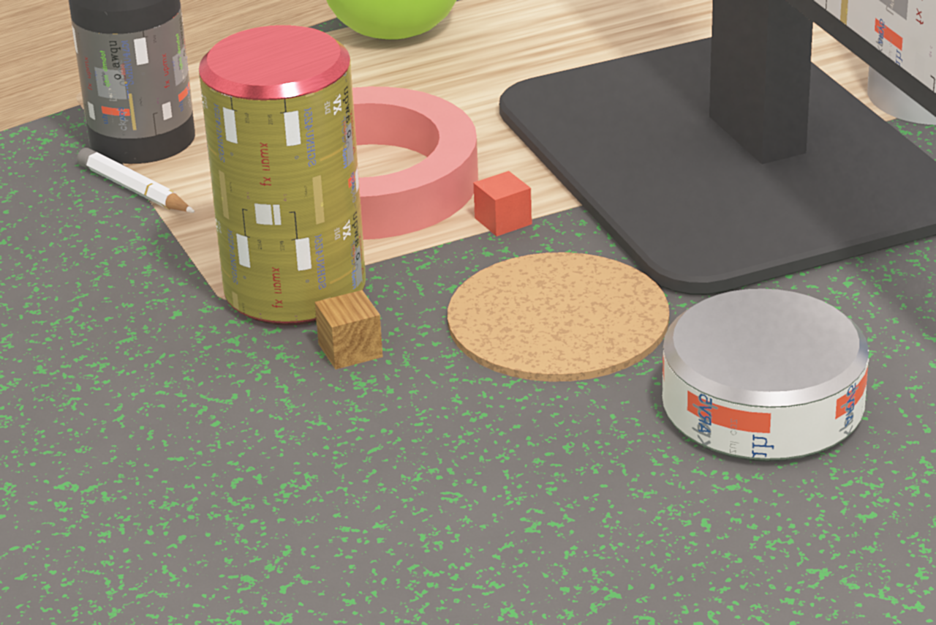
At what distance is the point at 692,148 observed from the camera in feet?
3.69

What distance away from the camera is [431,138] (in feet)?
3.73

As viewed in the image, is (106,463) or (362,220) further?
(362,220)

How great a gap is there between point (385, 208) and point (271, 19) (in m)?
1.71

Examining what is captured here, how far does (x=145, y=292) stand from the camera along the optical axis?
3.445 ft

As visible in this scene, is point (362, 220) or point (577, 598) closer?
point (577, 598)

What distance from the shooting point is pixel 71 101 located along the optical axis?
2.58 m

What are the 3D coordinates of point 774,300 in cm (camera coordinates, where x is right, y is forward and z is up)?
(13.1, 96.2, 0.5)

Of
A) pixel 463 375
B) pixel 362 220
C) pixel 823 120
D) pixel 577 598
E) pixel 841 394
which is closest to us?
pixel 577 598

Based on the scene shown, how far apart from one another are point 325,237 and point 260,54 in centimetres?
8.5

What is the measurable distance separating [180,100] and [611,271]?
0.25 meters

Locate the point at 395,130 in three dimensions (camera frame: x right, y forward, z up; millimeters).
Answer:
(-37, 1153, 93)

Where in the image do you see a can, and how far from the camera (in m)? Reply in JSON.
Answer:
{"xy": [765, 375], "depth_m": 0.916}

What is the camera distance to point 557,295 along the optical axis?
40.48 inches

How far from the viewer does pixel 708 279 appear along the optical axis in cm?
102.5

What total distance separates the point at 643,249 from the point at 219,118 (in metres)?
0.21

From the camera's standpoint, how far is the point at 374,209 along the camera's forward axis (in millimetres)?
1073

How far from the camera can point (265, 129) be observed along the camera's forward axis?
0.96m
